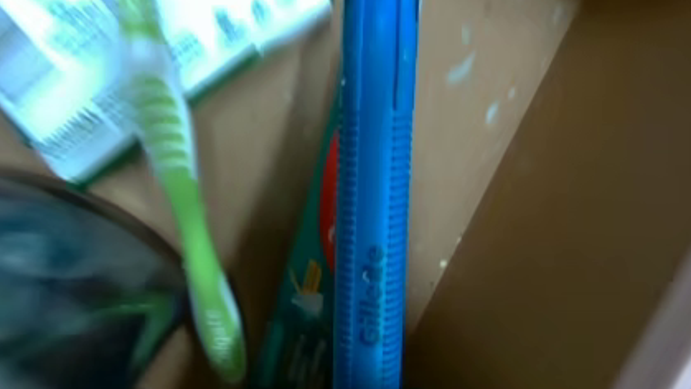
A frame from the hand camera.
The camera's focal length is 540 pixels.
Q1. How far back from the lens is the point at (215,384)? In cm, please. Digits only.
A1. 18.7

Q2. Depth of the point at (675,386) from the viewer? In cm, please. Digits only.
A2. 9.2

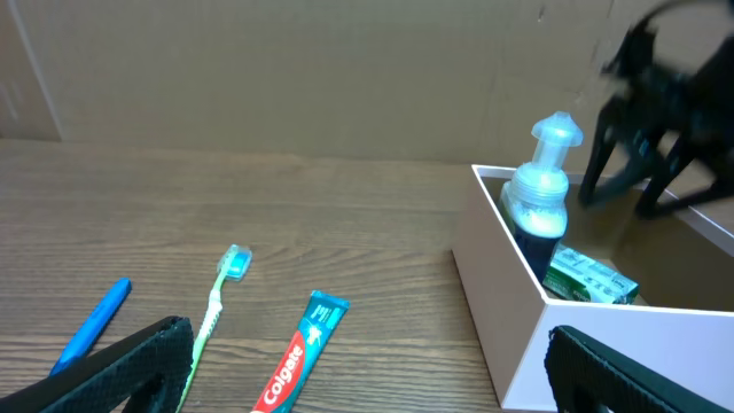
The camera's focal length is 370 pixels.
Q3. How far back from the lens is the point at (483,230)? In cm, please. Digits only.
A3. 31.6

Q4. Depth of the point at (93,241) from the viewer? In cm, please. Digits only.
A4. 38.0

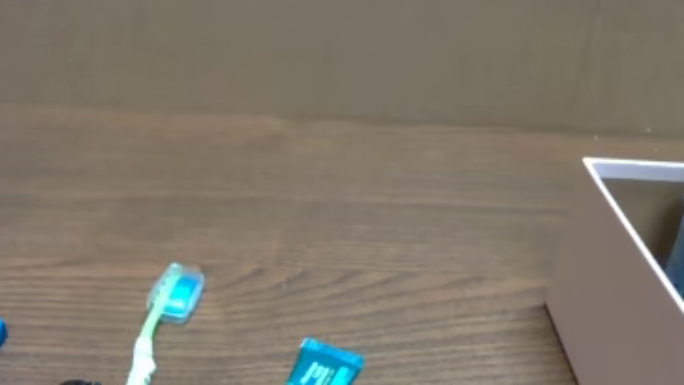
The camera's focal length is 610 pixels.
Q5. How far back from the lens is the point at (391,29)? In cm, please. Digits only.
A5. 57.2

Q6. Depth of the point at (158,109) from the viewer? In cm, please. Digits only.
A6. 62.1

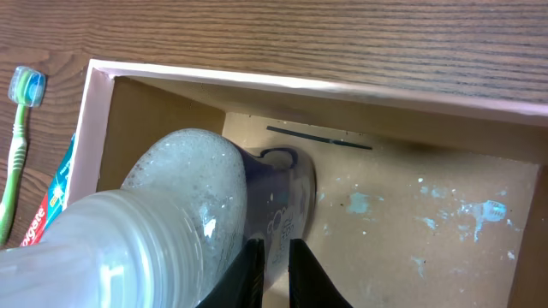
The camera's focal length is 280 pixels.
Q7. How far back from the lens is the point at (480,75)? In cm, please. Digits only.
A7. 14.8

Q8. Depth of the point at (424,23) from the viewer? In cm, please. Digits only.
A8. 15.9

